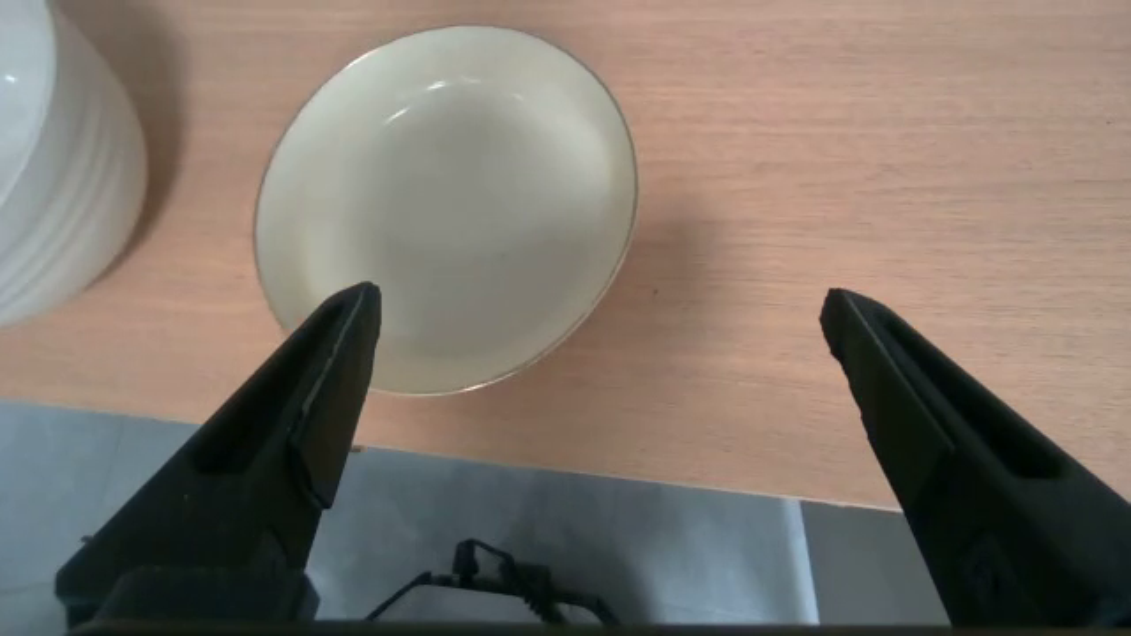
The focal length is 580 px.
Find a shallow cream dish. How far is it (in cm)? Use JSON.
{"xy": [442, 202], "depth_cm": 25.8}
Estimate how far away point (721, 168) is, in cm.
24.9
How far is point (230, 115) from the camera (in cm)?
28.6
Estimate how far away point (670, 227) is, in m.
0.244
